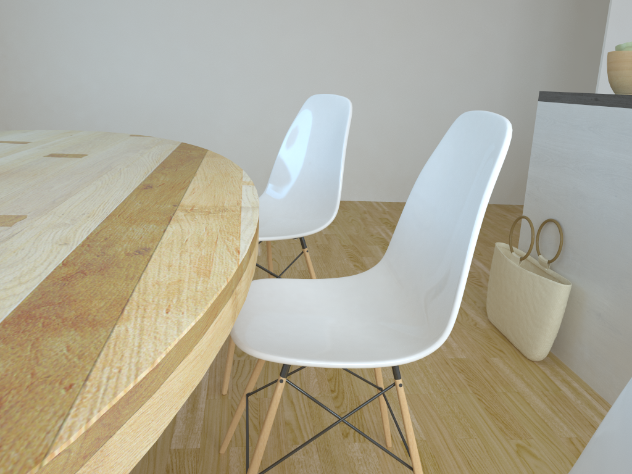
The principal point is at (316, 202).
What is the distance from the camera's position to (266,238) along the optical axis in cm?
164

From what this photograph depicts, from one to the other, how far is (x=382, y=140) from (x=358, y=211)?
670mm

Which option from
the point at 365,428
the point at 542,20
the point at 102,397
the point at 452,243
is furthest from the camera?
the point at 542,20

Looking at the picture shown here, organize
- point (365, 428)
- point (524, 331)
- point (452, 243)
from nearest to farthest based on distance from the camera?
point (452, 243) → point (365, 428) → point (524, 331)

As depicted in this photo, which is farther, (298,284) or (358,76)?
(358,76)

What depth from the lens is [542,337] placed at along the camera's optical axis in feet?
6.20

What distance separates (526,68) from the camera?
4.43 m

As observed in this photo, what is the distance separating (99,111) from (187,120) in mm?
649

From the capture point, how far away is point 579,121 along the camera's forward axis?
1902 millimetres

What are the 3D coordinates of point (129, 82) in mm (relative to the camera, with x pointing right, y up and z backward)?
(-1390, 897, -4079)

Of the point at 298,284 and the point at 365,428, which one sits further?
the point at 365,428

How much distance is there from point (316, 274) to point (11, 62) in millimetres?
2869

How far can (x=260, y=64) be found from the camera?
4.17m

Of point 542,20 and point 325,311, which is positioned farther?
point 542,20

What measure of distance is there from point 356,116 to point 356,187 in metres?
0.58

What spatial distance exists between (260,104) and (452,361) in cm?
281

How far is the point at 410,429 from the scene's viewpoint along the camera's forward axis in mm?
1050

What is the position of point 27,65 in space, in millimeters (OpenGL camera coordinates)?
(-2094, 998, -3965)

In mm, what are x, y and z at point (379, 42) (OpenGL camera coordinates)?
(491, 1244, -4239)

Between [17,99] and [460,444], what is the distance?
3.88 meters

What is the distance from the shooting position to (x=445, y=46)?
4.31m

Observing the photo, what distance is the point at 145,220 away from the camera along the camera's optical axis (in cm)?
81

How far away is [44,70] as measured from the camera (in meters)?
3.99
